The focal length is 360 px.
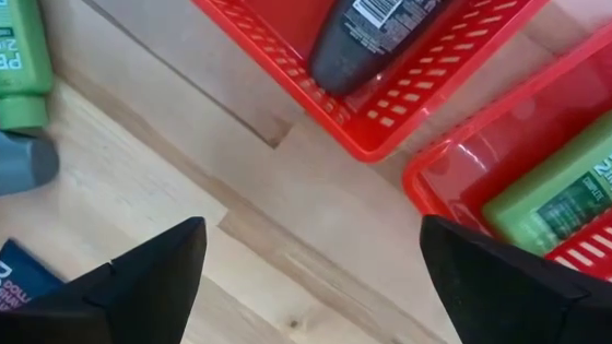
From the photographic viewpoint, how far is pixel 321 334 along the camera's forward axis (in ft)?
0.707

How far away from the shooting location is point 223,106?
0.631 feet

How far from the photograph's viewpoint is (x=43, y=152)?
0.190m

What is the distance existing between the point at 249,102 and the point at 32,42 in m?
0.114

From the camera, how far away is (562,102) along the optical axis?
18.7 centimetres

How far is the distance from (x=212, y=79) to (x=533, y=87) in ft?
0.481

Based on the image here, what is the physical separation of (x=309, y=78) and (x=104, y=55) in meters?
0.116

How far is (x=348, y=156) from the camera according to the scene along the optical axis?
19.6 cm

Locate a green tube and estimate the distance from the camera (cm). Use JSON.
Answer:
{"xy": [573, 188], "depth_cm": 16.7}

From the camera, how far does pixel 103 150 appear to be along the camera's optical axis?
0.652ft

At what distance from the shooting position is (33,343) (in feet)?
0.134

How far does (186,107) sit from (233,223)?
7.0 centimetres

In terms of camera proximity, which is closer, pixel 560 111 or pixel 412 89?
pixel 412 89

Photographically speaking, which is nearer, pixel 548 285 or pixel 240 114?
pixel 548 285

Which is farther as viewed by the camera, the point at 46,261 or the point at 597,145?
the point at 46,261

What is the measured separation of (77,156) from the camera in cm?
20.0

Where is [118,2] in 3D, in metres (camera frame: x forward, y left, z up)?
(0.184, 0.100, 0.091)

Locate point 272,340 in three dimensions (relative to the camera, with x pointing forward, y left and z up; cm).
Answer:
(21.7, 2.1, -10.4)
